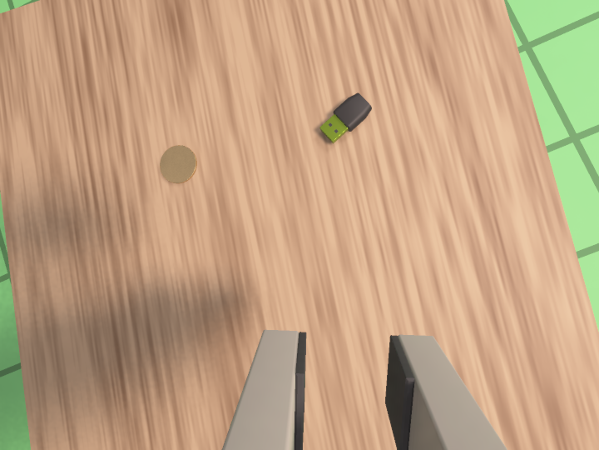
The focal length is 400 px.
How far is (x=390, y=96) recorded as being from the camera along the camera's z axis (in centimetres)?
24.0

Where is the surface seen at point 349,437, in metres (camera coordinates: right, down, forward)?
(0.028, 0.119, 0.227)

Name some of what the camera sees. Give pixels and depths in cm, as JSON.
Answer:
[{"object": "USB stick", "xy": [346, 117], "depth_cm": 23.4}, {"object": "coin", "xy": [178, 164], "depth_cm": 25.5}]

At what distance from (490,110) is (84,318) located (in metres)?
0.278

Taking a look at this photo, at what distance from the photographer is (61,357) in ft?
0.848

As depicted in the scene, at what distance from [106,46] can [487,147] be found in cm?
25.2

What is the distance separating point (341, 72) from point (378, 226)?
9.6cm

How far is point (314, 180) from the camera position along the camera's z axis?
9.55 inches

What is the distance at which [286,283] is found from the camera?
9.44 inches

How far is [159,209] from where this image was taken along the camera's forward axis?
25.7cm

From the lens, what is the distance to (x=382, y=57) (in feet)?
0.796

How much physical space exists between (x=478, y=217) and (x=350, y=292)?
83mm

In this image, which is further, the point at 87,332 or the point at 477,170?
the point at 87,332

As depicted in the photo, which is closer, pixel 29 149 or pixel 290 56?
pixel 290 56

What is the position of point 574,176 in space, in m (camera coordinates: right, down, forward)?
(0.150, -0.027, 0.221)

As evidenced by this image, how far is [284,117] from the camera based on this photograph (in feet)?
0.817

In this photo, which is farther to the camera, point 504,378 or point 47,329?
point 47,329

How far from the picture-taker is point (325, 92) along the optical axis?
246mm
